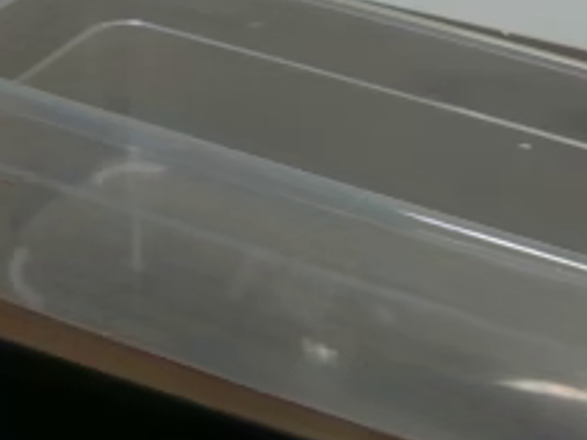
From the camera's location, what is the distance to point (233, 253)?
0.287 meters

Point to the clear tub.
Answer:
(397, 250)

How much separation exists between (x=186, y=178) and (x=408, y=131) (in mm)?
128

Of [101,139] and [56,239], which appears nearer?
[101,139]

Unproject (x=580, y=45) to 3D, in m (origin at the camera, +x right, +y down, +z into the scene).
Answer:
(0.193, -0.117, 0.583)

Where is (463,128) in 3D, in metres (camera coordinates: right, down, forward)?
(0.070, -0.038, 0.362)

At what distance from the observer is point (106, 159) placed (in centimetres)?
28.3

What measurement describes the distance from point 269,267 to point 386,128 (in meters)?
0.114

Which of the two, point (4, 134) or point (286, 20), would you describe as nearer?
point (4, 134)

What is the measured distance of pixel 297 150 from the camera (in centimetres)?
39.6

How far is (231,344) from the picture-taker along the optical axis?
31.4 centimetres

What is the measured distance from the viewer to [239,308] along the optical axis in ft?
0.991

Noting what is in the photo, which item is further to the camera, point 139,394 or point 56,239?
point 56,239

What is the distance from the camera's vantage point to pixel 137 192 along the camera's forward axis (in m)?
0.287

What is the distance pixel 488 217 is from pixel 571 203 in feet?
0.118

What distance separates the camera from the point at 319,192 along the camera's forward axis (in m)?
0.254

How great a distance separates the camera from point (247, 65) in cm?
38.3
